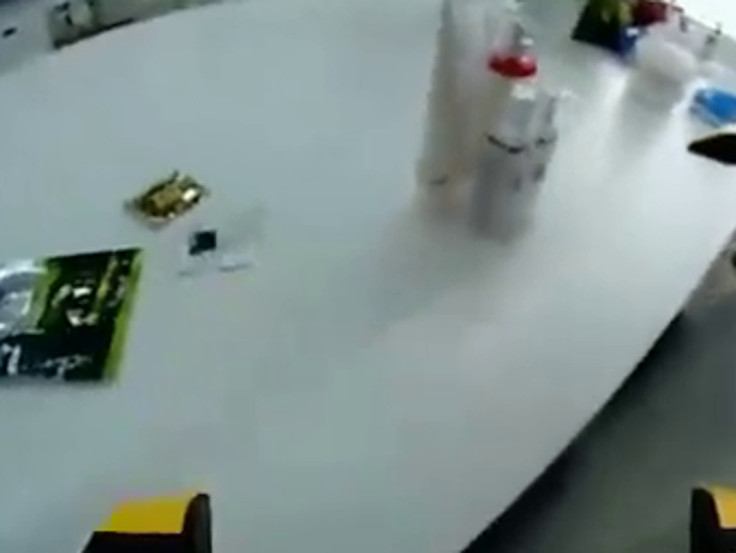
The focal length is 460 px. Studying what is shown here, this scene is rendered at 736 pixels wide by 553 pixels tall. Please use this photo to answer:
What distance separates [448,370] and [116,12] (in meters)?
4.786

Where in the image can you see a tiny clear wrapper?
(217,250)

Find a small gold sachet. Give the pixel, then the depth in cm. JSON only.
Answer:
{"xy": [167, 197], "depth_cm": 38.4}

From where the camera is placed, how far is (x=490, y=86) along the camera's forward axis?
32.7 cm

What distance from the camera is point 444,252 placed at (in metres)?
0.349

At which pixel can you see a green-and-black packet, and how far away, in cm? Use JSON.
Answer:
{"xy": [55, 313], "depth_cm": 28.2}

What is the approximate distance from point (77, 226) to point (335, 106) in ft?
1.056

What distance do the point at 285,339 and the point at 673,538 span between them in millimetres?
267

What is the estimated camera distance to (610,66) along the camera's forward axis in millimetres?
841

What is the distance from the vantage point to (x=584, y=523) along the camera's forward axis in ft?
0.703

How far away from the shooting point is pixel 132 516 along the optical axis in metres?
0.087

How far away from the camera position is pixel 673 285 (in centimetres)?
33.9

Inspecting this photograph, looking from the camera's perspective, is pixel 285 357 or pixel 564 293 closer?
pixel 285 357

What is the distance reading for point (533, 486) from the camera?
231 millimetres

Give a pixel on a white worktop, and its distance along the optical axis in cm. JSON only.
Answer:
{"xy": [348, 331], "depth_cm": 29.1}

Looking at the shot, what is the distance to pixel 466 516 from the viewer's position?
8.16 inches

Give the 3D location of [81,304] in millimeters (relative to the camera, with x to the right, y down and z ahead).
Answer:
(-211, 18, 291)

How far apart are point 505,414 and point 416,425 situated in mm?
54

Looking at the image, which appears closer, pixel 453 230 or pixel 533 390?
pixel 533 390

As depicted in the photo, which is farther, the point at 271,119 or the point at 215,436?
the point at 271,119

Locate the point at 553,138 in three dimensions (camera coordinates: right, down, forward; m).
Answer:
(0.141, -0.109, 0.326)
